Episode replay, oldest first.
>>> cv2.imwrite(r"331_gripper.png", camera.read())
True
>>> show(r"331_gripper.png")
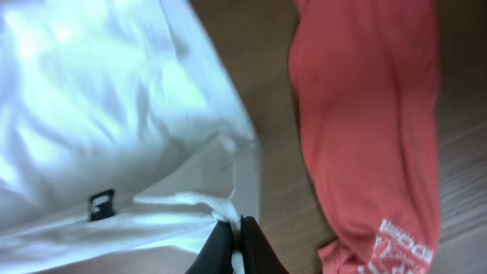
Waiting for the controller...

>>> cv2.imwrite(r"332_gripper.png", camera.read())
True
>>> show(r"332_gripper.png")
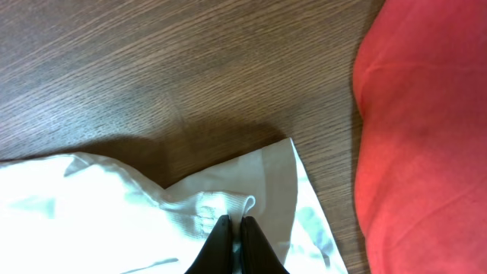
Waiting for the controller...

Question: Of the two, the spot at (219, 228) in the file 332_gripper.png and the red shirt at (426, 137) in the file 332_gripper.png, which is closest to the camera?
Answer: The spot at (219, 228) in the file 332_gripper.png.

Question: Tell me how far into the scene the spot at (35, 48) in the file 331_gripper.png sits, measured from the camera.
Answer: Somewhere near 25.5 centimeters.

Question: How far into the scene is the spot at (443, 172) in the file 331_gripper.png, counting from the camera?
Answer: Somewhere near 31.6 centimeters.

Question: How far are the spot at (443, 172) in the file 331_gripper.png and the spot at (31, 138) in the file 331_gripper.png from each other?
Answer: Just about 50.0 centimeters.

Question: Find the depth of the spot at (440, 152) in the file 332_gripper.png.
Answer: 18.6 centimeters from the camera.

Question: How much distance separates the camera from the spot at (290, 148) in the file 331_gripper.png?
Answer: I'd estimate 30.9 centimeters.

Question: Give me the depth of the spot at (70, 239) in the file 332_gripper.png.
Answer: 22.7 centimeters, roughly.

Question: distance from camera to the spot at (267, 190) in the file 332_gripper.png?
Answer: I'd estimate 20.5 centimeters.

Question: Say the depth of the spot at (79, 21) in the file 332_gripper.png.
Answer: It's about 18.4 centimeters away.

